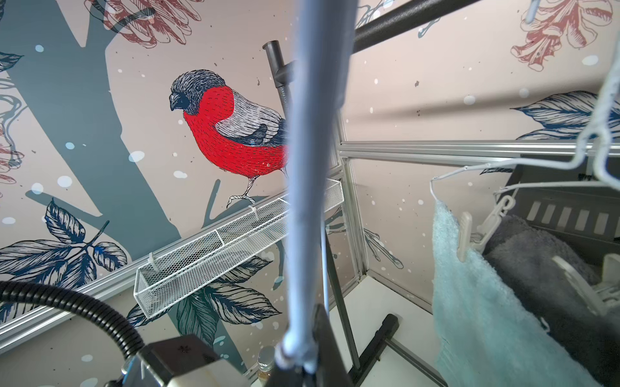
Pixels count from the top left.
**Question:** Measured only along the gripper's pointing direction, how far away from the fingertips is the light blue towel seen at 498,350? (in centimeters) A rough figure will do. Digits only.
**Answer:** 5

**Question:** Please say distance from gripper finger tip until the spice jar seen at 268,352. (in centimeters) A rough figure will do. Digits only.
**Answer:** 3

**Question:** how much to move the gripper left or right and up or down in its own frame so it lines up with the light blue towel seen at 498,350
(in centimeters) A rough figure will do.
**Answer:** right: 17 and down: 11

